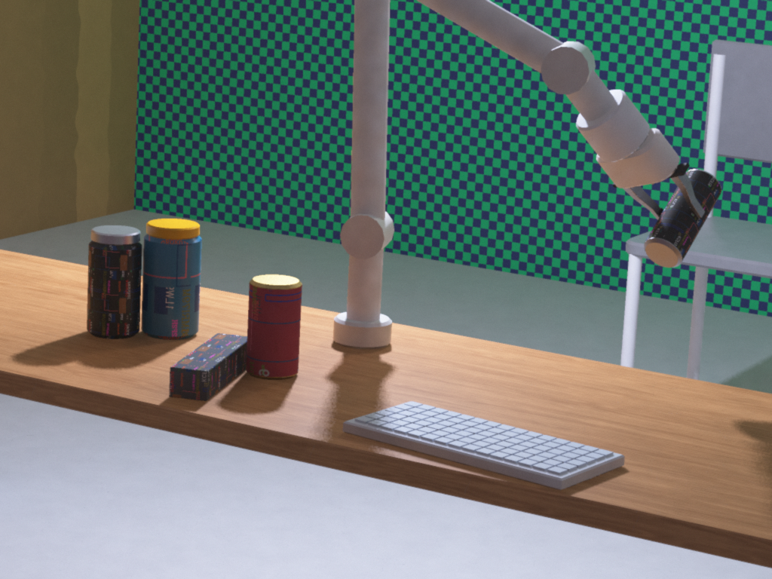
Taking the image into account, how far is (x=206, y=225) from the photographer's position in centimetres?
697.8

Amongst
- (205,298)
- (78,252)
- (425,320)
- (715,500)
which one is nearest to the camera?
(715,500)

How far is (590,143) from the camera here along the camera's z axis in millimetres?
2837

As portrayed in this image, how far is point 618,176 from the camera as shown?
2.871 metres

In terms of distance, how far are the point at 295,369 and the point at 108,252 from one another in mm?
313

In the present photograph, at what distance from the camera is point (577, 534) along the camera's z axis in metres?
4.266

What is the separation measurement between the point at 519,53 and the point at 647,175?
22.3cm

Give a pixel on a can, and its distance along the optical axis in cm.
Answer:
(274, 327), 280.9 cm

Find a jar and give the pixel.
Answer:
(171, 279)

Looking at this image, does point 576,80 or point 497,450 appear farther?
point 576,80

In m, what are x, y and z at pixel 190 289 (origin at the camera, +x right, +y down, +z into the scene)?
(-0.259, -0.001, 2.991)

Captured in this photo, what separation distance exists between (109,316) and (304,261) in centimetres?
355.3

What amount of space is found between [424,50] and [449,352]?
361.5 centimetres

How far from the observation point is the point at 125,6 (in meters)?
6.961

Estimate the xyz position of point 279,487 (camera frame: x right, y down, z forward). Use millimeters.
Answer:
(-210, 389, 4451)

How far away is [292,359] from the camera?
2832mm

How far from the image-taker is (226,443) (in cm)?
264.7

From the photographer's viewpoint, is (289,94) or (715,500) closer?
(715,500)

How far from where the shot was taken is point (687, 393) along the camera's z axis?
9.420ft
